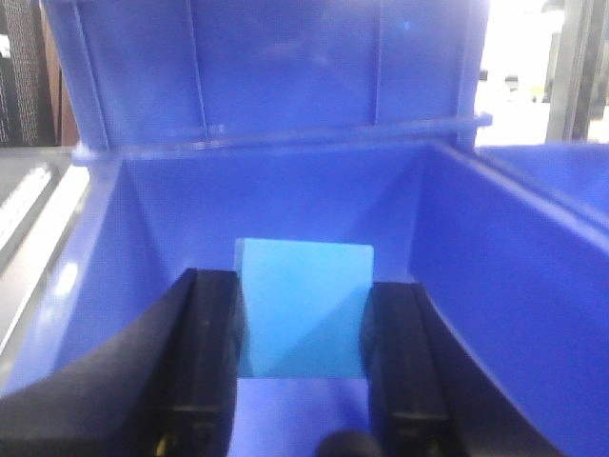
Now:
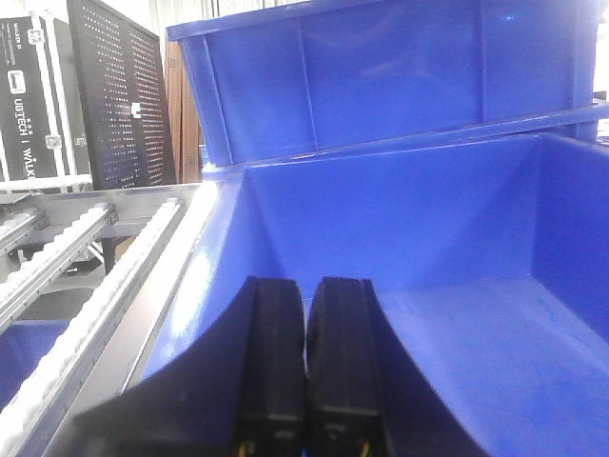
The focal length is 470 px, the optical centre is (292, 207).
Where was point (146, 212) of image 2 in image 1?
[9, 179]
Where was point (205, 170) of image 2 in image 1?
[75, 154]
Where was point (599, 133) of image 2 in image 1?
[477, 141]
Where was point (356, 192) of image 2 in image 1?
[246, 188]
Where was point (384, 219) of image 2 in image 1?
[274, 216]
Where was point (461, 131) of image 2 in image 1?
[353, 131]
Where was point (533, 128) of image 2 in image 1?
[420, 132]
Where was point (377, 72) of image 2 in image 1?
[273, 62]
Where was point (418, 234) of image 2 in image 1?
[306, 231]
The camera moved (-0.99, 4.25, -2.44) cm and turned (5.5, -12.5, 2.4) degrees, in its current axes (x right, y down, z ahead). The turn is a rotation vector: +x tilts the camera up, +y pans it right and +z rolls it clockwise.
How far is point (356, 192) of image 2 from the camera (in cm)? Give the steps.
In image 1: (246, 188)
Lens distortion: small
Without the rotation = (246, 188) rotated by (-5.5, 12.5, -2.4) degrees = (349, 233)
Parallax in y = 233 - 192 = 41 px
Pixels from centre = 233 - 207 = 26 px
Depth = (focal length × move down - pixels from centre × move ahead) / parallax = (470 × 4.25 - 26 × (-2.44)) / 41 = (1997.5 - (-63.44)) / 41 = 2060.94 / 41 = 50.3 cm
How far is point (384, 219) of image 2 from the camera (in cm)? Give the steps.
In image 1: (274, 216)
Lens distortion: small
Without the rotation = (274, 216) rotated by (-5.5, 12.5, -2.4) degrees = (379, 261)
Parallax in y = 261 - 219 = 42 px
Pixels from centre = 261 - 207 = 54 px
Depth = (focal length × move down - pixels from centre × move ahead) / parallax = (470 × 4.25 - 54 × (-2.44)) / 42 = (1997.5 - (-131.76)) / 42 = 2129.26 / 42 = 50.7 cm
